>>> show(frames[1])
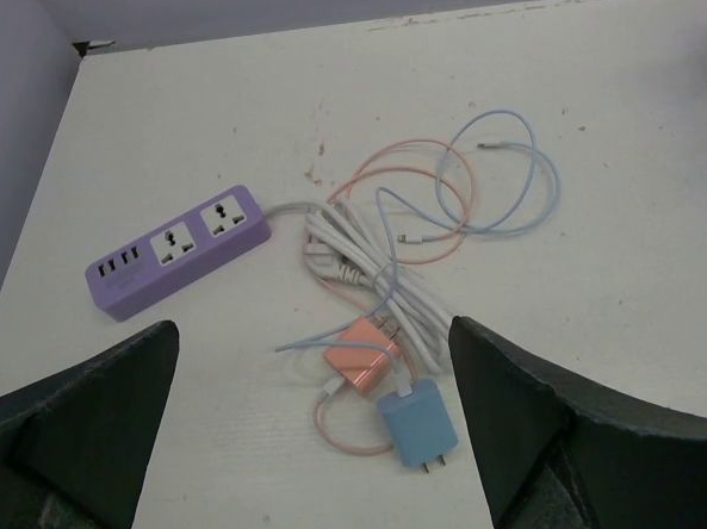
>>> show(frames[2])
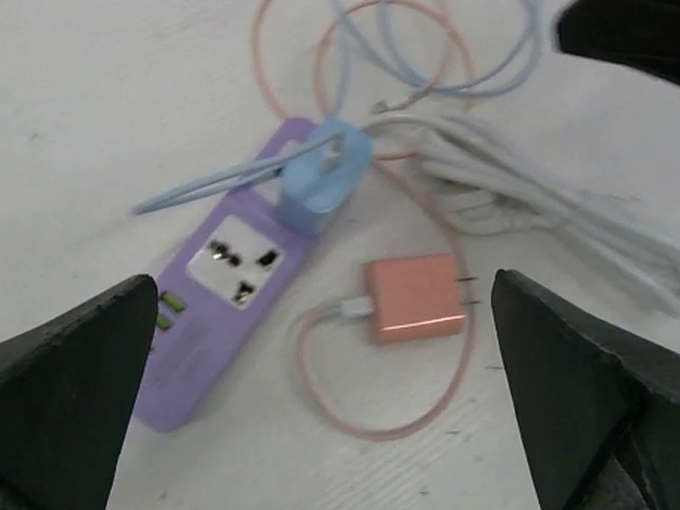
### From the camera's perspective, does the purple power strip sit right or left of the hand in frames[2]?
left

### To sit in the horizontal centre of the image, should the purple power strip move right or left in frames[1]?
right

